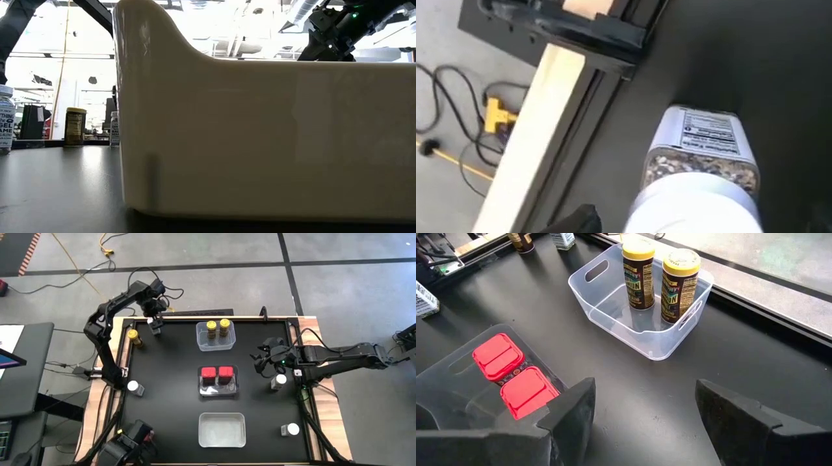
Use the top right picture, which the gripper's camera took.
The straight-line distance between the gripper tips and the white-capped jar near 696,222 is 1.9 centimeters.
